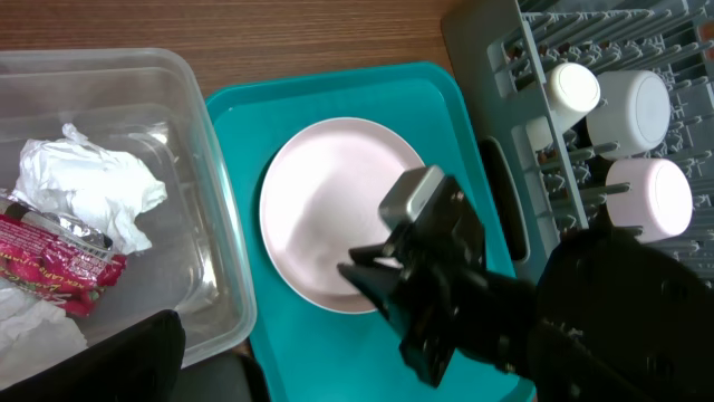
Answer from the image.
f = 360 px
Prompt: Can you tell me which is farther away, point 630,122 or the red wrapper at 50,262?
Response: Point 630,122

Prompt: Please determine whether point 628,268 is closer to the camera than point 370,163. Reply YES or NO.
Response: YES

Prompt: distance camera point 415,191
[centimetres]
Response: 19.8 centimeters

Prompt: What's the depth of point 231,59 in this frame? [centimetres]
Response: 33.9 centimeters

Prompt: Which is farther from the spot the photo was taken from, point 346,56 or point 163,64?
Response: Point 346,56

